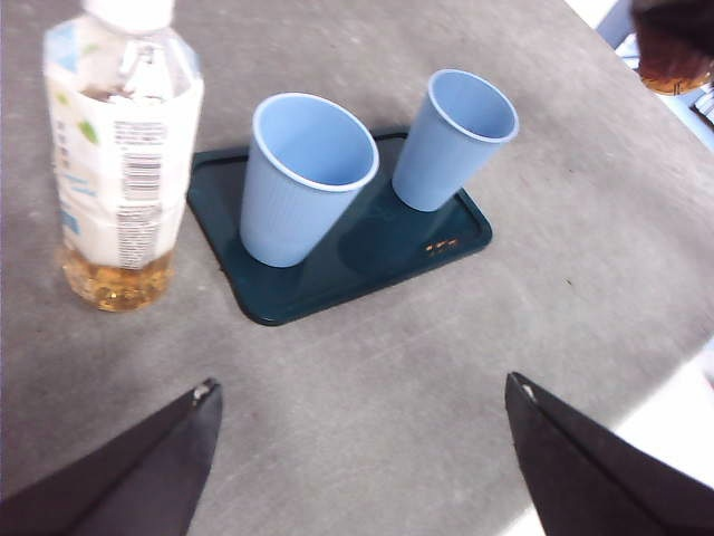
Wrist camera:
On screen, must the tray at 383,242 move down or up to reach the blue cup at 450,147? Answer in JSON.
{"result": "up"}

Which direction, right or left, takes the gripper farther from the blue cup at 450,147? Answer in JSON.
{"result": "left"}

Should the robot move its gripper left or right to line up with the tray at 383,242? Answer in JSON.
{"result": "right"}

